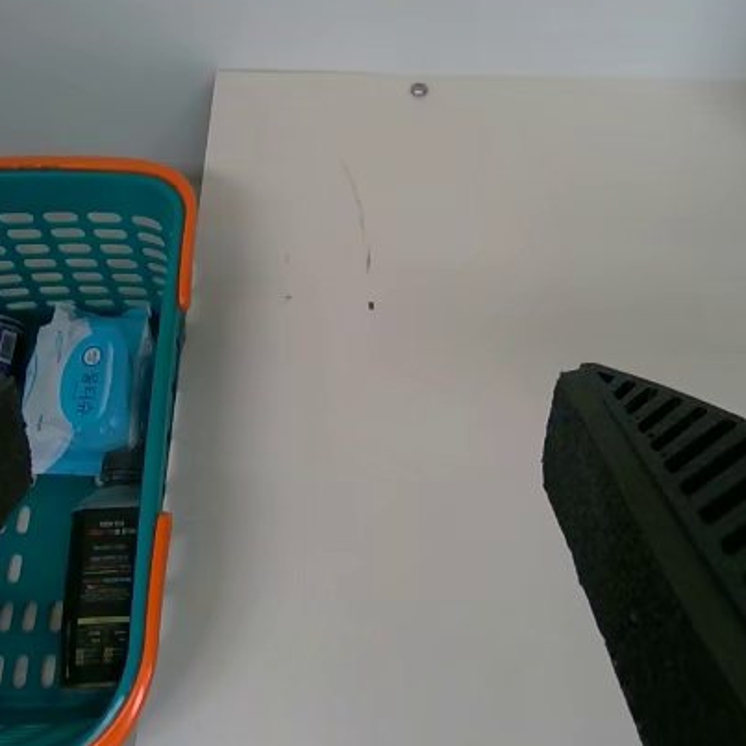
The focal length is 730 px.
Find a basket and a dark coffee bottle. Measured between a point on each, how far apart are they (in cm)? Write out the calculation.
Basket: at (161, 415), depth ≈ 39.8 cm
Dark coffee bottle: at (102, 589), depth ≈ 48.4 cm
Offset in the image plane ≈ 14.2 cm
Depth offset = 48.4 − 39.8 = 8.6 cm
Total distance = √(offset in the image plane² + depth offset²) = √(14.2² + 8.6²) = 16.6 cm
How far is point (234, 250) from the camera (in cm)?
52.5
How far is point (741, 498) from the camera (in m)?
0.084
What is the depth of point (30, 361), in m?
0.605
